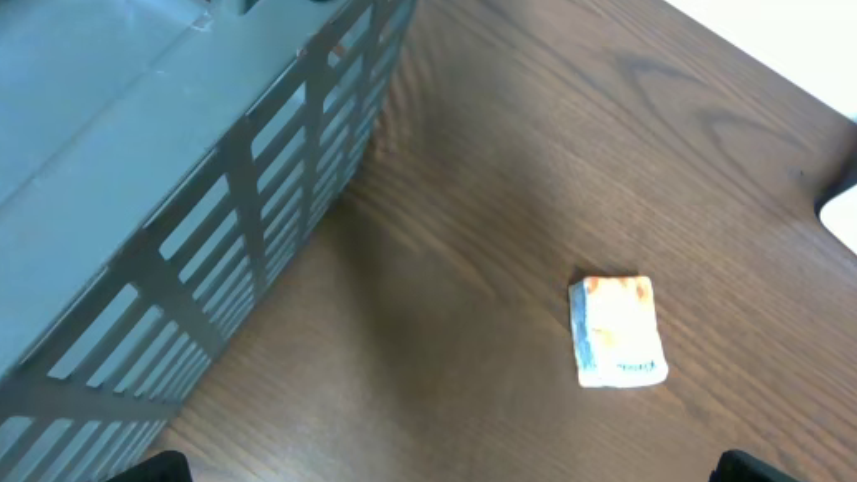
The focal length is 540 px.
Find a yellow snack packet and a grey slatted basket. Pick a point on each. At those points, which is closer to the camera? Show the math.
Yellow snack packet: pixel (620, 363), depth ≈ 36.1 cm
Grey slatted basket: pixel (42, 431), depth ≈ 14.3 cm
Depths: 14.3 < 36.1
Closer to the camera: grey slatted basket
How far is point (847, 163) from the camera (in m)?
0.497
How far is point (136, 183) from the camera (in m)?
0.119
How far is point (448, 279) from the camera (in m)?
0.378
